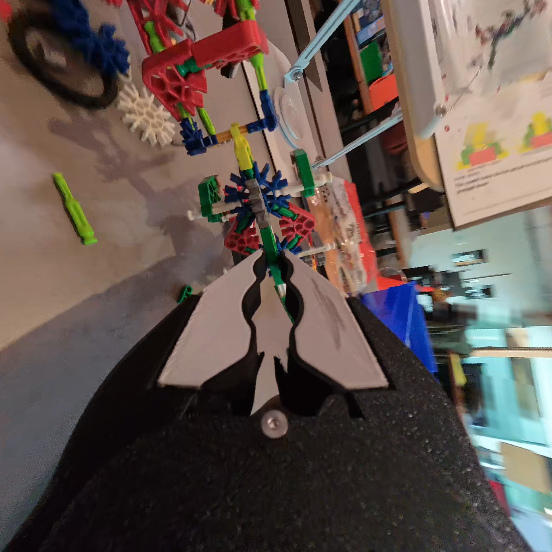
front-most of pixel <126, 218>, the lime rod at <74, 209> ... The lime rod at <74, 209>.
depth diff pixel <138, 18> - pixel <183, 365> ... 26 mm.
pixel <183, 365> to the lime rod at <74, 209> dist ... 113 mm.
depth gap pixel <347, 178> vs pixel <511, 548> ... 540 mm.
depth to pixel <88, 240> ... 124 mm.
